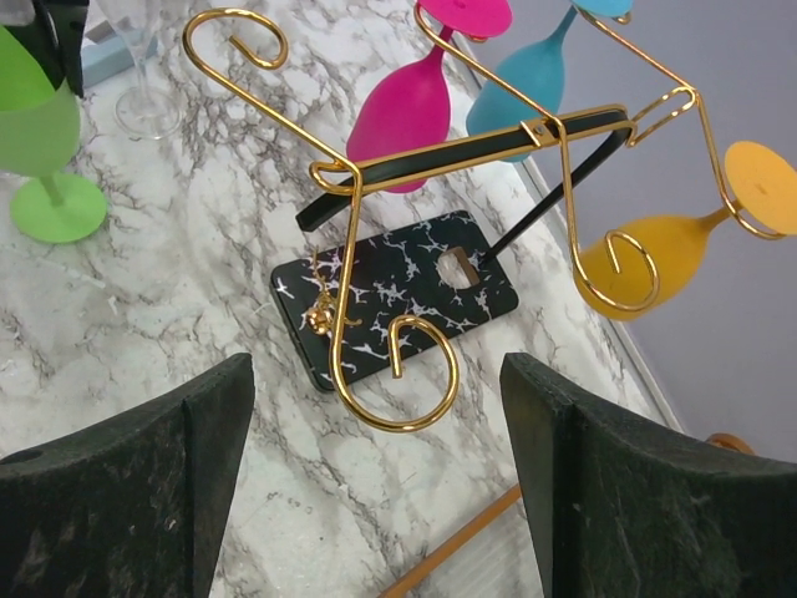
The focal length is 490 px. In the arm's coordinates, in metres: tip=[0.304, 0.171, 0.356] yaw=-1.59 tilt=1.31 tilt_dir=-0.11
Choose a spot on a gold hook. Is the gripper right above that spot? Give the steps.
Gold hook: at (341, 162)
Going straight down, the gripper lands at: (266, 467)
Error right in the image: about -0.001 m
Error up in the image: about 0.122 m
Image right, in the arm's axes = (cos(yaw), sin(yaw)) = (cos(-1.59), sin(-1.59)) = (-0.019, -1.000)
Image up, in the arm's axes = (-sin(yaw), cos(yaw)) = (1.000, -0.019)
Move = error right * image right + error up * image up = -0.001 * (-0.019, -1.000) + 0.122 * (1.000, -0.019) = (0.122, -0.001) m
Target = tip + move = (0.304, 0.171) + (0.122, -0.001) = (0.426, 0.170) m
Length of the move = sqrt(0.122^2 + (-0.001)^2) = 0.122 m
Lined up (within 0.02 m)? 0.122 >= 0.02, so no
